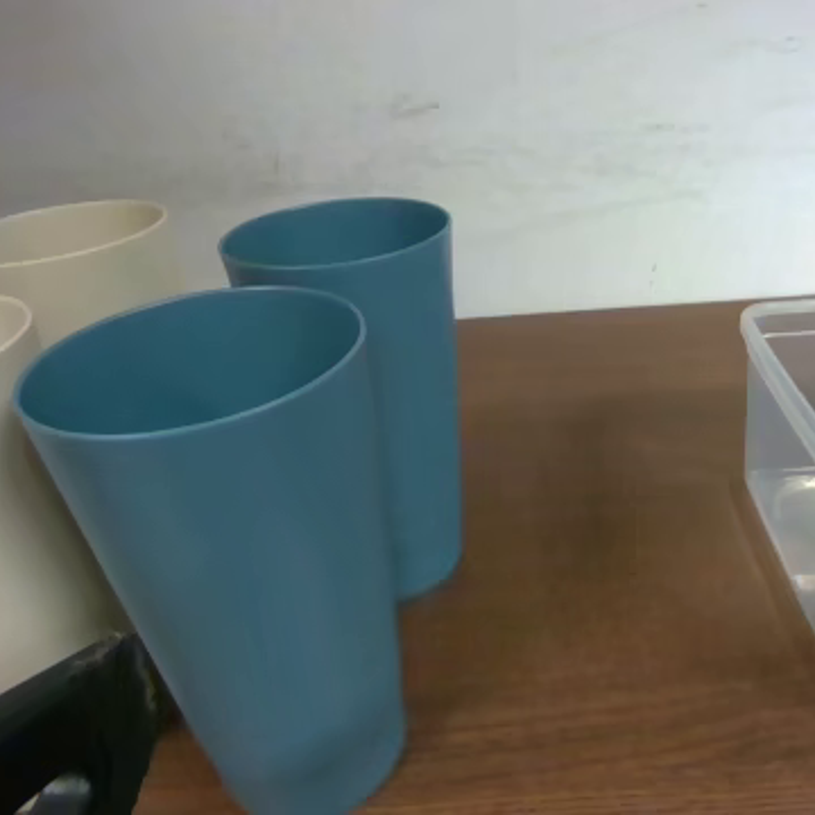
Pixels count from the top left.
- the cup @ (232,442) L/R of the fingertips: Left
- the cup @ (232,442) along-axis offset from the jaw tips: 0.079 meters
